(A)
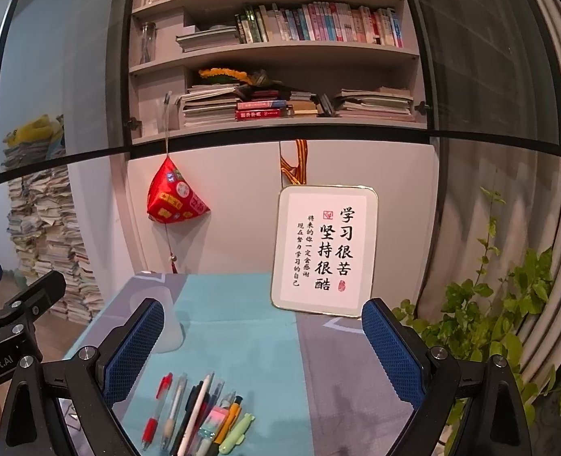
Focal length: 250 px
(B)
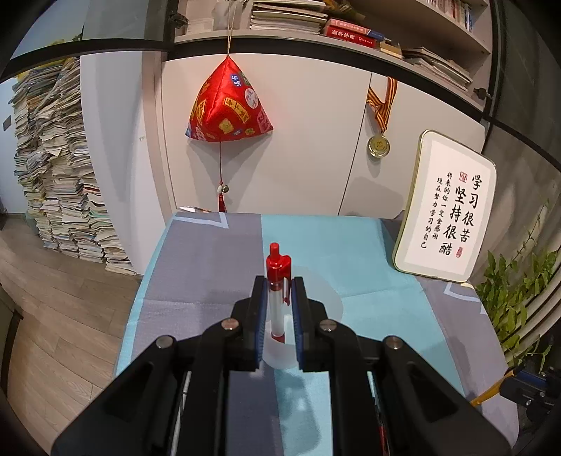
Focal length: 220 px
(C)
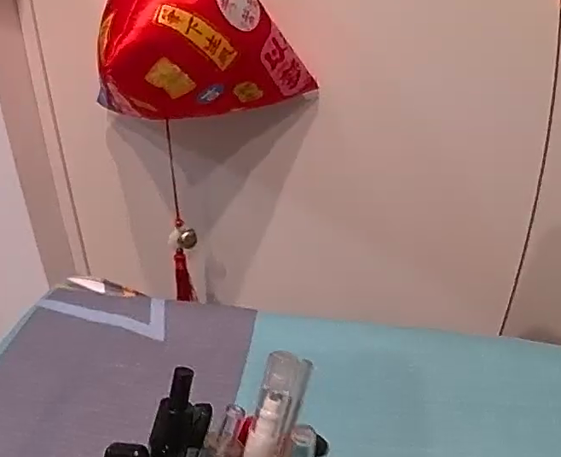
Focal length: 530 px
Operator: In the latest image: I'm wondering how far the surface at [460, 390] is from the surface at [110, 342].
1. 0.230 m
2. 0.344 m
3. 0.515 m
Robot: 1
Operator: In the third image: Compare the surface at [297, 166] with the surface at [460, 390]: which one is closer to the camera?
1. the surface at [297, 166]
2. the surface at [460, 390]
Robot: 2
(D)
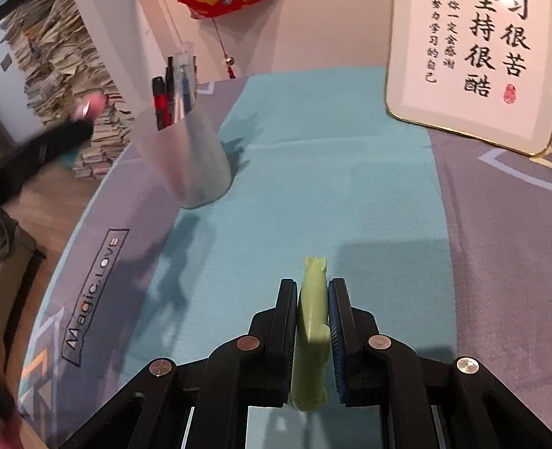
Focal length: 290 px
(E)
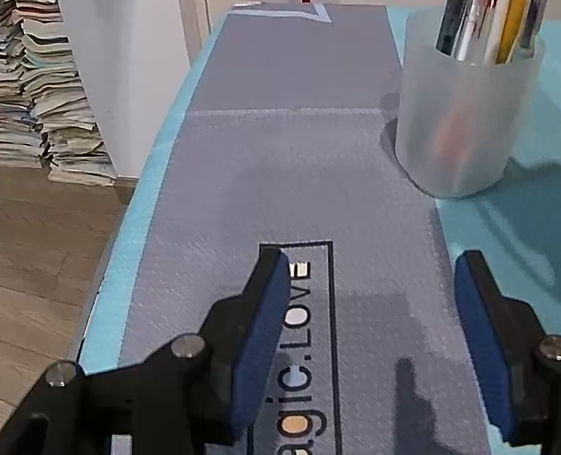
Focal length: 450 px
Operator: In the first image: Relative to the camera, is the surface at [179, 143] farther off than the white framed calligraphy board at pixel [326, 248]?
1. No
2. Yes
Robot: 2
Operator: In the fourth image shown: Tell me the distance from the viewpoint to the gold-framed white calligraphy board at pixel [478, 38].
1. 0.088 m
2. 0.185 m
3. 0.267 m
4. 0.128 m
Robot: 2
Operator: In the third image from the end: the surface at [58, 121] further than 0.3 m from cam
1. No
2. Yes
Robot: 2
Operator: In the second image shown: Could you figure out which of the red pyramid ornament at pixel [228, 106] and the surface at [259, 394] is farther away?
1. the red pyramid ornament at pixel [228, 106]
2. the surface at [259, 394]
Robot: 1
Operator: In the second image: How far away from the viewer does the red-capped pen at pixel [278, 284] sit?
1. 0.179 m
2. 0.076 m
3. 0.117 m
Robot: 3
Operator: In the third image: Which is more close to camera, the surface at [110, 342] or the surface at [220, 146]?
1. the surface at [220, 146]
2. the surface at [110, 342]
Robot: 2
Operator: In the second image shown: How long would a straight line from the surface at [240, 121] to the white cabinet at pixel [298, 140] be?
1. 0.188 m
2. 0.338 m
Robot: 1
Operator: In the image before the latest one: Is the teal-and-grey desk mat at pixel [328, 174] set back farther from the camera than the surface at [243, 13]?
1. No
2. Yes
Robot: 1
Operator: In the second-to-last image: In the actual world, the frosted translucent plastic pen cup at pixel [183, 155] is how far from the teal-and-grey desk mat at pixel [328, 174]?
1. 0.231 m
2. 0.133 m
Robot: 2
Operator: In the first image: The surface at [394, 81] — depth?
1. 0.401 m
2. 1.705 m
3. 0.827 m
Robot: 3
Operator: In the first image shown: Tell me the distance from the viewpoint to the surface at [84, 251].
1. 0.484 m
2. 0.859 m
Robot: 2
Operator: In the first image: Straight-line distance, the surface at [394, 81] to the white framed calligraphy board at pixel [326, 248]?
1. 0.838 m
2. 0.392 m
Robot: 1
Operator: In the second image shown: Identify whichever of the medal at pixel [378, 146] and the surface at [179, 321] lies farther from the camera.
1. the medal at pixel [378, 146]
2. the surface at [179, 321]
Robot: 1
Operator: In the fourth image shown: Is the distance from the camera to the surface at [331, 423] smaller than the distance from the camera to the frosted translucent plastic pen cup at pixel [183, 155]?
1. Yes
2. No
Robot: 1
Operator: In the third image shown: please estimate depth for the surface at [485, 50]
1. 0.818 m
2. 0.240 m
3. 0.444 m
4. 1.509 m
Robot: 3
